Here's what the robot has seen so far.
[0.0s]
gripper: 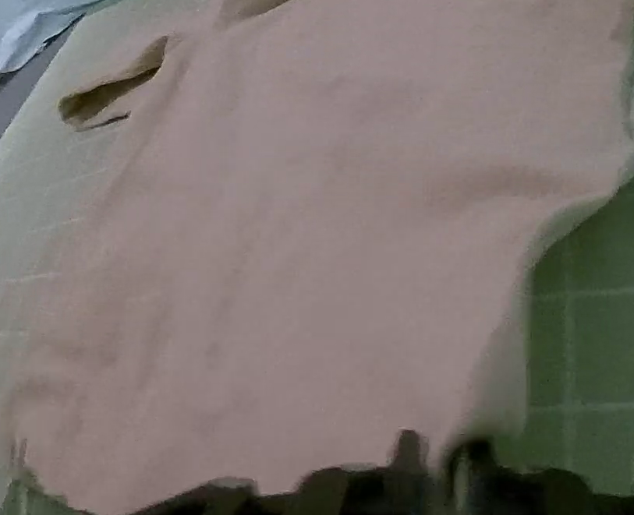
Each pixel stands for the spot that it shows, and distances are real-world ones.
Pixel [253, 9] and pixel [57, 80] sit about 32 centimeters from each other.
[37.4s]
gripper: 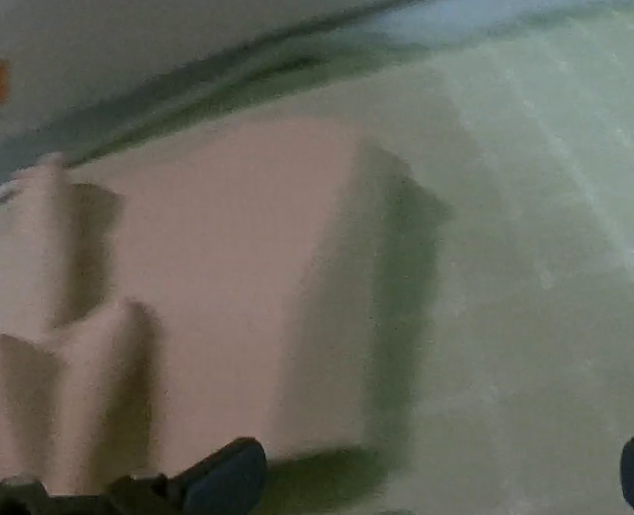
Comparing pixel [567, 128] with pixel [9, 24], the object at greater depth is pixel [9, 24].
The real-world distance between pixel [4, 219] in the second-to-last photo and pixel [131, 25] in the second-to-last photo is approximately 24 centimeters.
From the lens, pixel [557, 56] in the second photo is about 36 centimeters away.
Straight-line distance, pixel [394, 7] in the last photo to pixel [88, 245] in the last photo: 27 centimeters.
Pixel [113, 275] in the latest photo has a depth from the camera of 30 centimeters.
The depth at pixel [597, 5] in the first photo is 26 centimeters.
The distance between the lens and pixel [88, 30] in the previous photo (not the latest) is 65 centimeters.
